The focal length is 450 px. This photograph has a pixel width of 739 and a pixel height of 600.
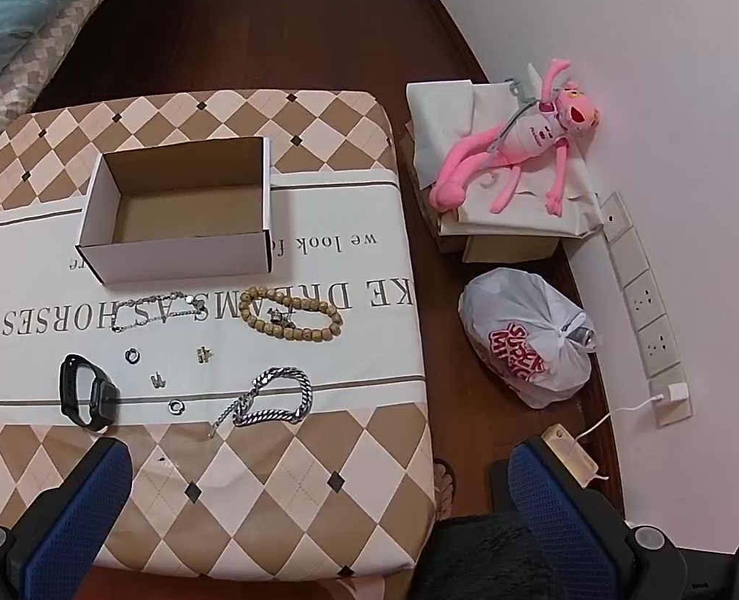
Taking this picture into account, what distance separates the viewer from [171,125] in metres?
0.509

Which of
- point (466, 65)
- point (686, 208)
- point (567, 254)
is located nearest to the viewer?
point (686, 208)

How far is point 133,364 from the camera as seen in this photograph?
0.371 meters

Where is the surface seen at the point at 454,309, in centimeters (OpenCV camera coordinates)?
(18.5, 2.0, 97.0)

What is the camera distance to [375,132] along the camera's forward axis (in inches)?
21.48

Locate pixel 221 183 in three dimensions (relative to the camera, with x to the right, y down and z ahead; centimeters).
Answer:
(-16.1, -13.0, 46.7)

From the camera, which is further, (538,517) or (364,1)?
(364,1)

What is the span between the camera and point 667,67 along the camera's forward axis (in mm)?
567

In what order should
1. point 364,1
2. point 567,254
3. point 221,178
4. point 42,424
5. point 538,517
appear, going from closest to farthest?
point 538,517 → point 42,424 → point 221,178 → point 567,254 → point 364,1

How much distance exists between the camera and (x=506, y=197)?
863 millimetres

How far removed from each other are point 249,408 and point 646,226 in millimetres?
731

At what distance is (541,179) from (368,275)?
2.099 ft

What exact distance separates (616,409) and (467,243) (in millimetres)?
458

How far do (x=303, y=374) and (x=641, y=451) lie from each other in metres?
0.699

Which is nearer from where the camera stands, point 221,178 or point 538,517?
point 538,517

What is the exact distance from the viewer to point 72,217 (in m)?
0.429

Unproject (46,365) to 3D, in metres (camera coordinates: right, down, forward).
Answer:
(-0.312, 0.063, 0.352)

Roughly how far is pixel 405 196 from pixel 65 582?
3.559ft

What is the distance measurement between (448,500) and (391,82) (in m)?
1.202

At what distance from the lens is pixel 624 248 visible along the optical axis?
769 millimetres

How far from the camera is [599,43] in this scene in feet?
2.373

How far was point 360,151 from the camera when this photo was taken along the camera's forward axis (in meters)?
0.526

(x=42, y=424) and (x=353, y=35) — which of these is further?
(x=353, y=35)
